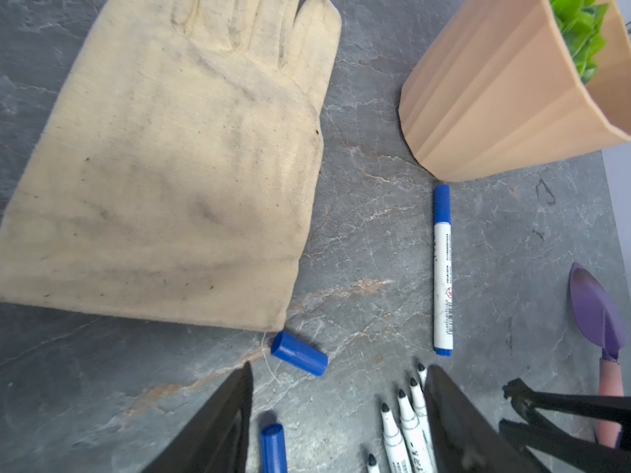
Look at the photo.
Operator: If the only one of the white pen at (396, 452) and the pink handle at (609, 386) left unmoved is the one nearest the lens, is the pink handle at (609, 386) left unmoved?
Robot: No
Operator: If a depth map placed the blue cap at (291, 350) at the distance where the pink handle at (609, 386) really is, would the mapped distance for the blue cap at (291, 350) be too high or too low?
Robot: Too high
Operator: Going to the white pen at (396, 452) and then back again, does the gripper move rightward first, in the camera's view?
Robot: Yes
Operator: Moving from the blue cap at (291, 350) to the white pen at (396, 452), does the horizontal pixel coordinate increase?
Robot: Yes
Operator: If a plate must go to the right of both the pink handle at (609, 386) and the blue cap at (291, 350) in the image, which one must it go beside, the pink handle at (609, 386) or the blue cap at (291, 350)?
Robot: The pink handle
